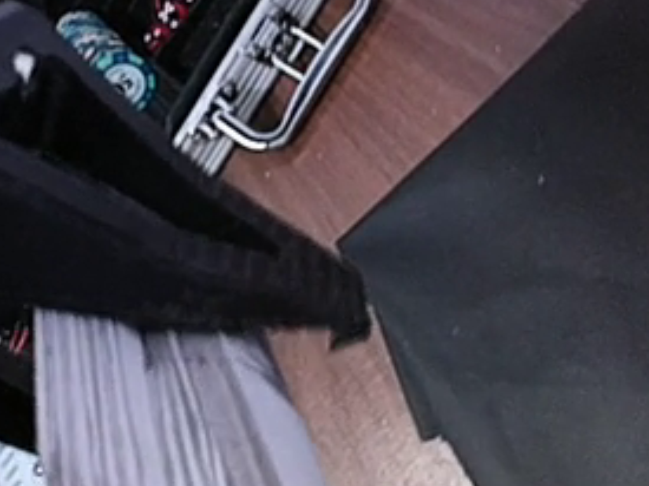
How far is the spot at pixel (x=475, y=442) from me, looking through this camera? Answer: Relative to the camera, the spot at pixel (x=475, y=442) sits at a depth of 26.9 cm.
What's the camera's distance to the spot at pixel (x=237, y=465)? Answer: Looking through the camera, the spot at pixel (x=237, y=465) is about 8.6 cm away.
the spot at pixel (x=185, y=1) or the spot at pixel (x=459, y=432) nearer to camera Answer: Measured from the camera, the closer of the spot at pixel (x=185, y=1) and the spot at pixel (x=459, y=432) is the spot at pixel (x=459, y=432).
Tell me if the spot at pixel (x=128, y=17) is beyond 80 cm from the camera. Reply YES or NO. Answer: NO
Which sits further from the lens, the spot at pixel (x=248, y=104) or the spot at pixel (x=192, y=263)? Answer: Between the spot at pixel (x=192, y=263) and the spot at pixel (x=248, y=104), the greater distance from the camera belongs to the spot at pixel (x=248, y=104).
